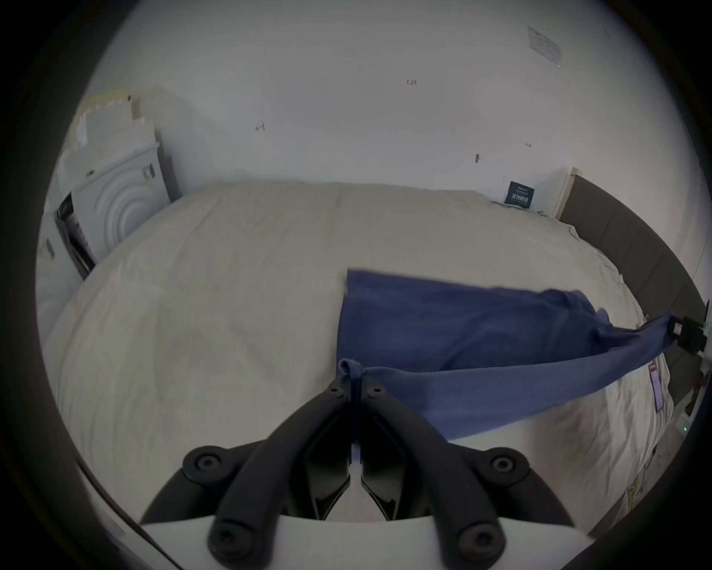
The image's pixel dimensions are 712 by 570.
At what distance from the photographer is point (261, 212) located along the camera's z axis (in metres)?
0.542

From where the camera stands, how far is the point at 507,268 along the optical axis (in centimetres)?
38.9

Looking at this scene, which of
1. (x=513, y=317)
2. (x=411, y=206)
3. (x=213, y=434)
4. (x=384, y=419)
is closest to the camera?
(x=384, y=419)

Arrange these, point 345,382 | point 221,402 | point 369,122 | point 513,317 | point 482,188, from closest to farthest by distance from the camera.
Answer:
point 345,382 < point 221,402 < point 513,317 < point 369,122 < point 482,188

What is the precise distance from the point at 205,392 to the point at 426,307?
31.6 cm

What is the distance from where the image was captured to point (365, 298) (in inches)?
11.68

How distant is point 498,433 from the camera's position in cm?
16.8

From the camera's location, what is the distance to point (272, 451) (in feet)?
0.158

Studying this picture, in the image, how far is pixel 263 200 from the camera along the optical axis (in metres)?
0.613

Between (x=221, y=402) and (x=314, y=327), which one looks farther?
(x=314, y=327)

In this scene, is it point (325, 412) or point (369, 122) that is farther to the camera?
point (369, 122)

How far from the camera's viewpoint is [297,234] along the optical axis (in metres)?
0.443

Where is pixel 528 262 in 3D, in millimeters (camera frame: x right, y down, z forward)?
(434, -57, 412)

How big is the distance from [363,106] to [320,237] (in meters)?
0.659

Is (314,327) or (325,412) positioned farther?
(314,327)

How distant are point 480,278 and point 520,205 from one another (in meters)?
0.894

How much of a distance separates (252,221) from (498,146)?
105.1cm

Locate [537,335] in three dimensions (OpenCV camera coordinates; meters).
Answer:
(0.293, 0.080, 0.251)

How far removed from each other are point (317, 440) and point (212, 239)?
1.727ft

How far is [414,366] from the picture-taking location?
22.5 centimetres

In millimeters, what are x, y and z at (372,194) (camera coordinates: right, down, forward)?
(54, -311, 673)

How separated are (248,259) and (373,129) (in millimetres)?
735

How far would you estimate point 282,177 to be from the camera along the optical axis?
86.3cm
